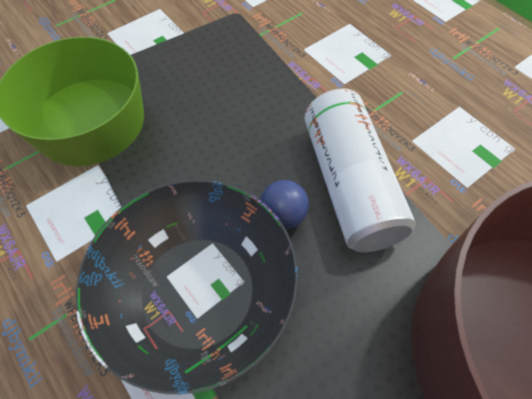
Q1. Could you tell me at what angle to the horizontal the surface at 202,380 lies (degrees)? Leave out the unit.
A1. 58

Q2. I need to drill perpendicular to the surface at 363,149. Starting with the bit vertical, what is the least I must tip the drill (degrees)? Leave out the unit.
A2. 4

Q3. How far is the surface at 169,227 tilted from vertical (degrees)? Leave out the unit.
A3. 44

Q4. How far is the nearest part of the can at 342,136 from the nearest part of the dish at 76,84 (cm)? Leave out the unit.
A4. 15.0

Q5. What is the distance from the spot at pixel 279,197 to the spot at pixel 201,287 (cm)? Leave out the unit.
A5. 9.1

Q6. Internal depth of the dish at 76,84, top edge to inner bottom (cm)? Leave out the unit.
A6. 4.6

